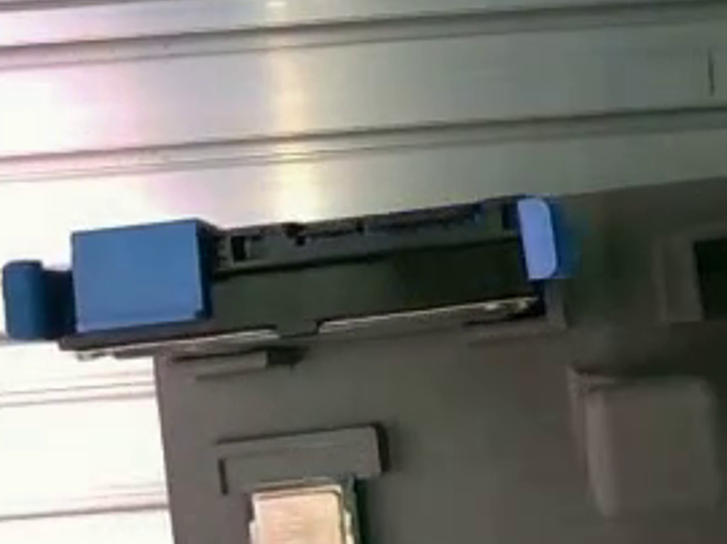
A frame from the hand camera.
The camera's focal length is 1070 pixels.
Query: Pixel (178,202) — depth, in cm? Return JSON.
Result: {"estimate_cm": 39.3}
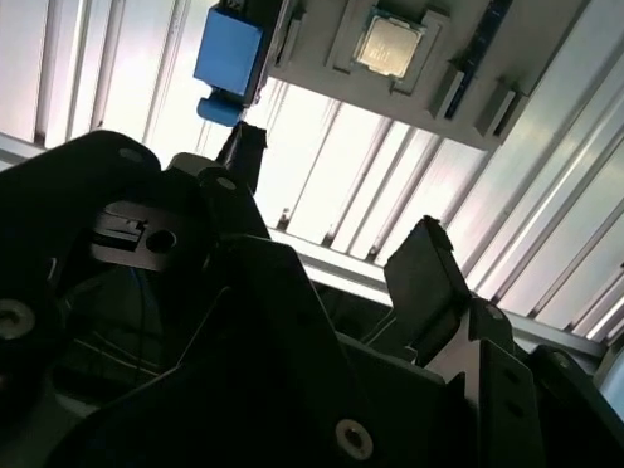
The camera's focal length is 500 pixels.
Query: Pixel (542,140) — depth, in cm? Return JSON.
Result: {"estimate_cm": 36.5}
